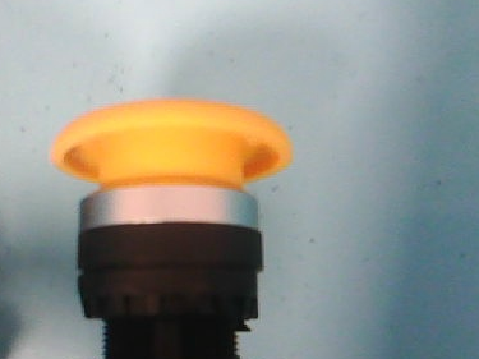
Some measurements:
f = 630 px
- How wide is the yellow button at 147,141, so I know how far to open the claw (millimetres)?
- 13 mm or so.
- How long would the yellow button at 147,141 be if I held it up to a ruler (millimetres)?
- 42 mm, roughly.
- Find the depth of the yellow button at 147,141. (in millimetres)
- Maybe 101 mm.
